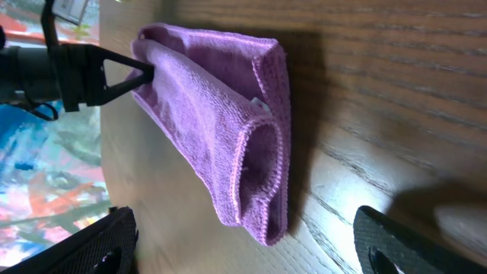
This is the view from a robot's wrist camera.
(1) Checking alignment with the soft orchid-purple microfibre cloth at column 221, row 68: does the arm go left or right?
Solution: I'm going with left.
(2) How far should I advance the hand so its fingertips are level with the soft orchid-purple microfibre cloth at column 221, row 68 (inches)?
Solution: 4.6 in ahead.
